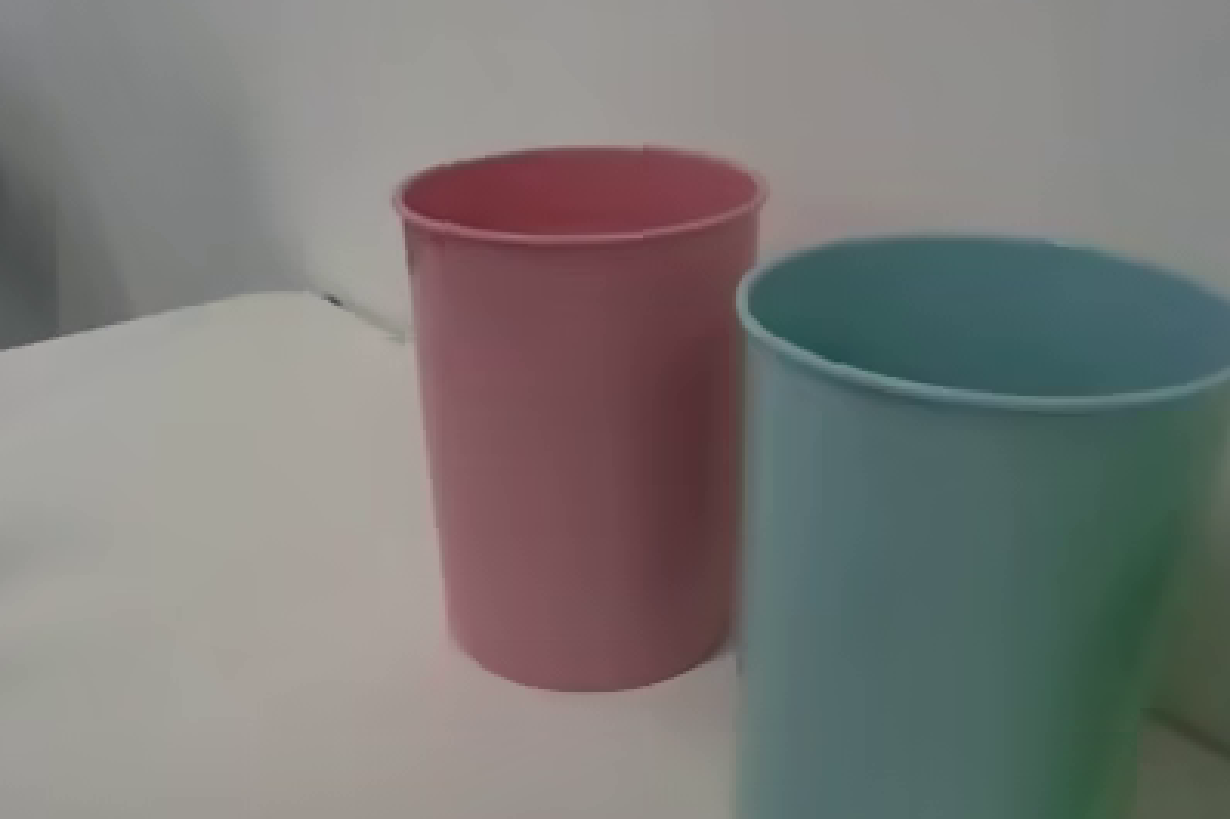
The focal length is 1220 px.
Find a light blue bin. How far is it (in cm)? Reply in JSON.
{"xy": [965, 530], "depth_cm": 34.8}
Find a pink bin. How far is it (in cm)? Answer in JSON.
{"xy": [576, 360], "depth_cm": 49.7}
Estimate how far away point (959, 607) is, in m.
0.363
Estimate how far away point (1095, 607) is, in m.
0.362
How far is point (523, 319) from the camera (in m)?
0.491
